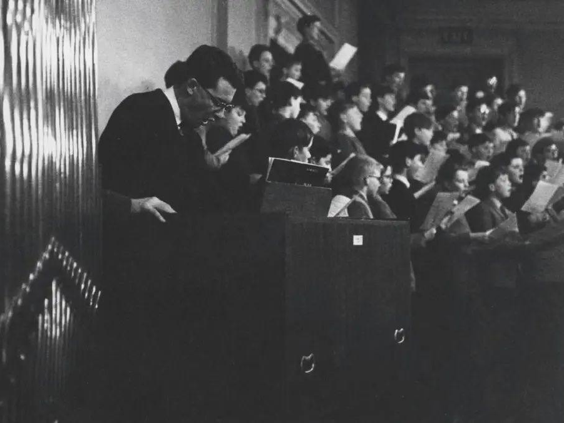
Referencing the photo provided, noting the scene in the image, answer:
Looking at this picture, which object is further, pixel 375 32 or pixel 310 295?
pixel 375 32

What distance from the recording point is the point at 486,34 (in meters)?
10.7

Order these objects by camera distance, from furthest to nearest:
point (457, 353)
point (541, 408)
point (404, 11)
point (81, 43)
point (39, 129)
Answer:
1. point (404, 11)
2. point (457, 353)
3. point (541, 408)
4. point (81, 43)
5. point (39, 129)

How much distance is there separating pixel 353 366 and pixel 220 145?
65.5 inches

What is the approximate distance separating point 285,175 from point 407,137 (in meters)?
3.45

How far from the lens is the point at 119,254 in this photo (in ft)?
7.29

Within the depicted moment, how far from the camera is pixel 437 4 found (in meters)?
10.6

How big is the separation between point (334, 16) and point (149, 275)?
7470 millimetres

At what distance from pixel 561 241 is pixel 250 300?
342 centimetres

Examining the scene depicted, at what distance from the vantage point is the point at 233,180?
3.23 m

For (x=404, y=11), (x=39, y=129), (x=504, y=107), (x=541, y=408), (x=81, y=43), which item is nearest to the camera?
(x=39, y=129)

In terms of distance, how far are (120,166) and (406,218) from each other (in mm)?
2351

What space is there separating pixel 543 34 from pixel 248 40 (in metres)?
7.11

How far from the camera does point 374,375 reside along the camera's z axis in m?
2.44

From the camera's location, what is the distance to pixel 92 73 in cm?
228

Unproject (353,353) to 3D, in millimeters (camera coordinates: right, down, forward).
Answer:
(227, 452, 2303)

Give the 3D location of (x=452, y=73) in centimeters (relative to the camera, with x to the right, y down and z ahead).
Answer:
(257, -207, 1088)

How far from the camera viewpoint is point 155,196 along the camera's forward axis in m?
2.61

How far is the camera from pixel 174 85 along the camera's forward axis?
9.27 ft

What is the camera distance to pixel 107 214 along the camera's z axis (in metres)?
2.30

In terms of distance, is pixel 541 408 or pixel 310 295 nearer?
pixel 310 295

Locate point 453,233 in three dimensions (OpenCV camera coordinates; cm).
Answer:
(110, 14, 463)

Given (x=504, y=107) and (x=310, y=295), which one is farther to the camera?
(x=504, y=107)
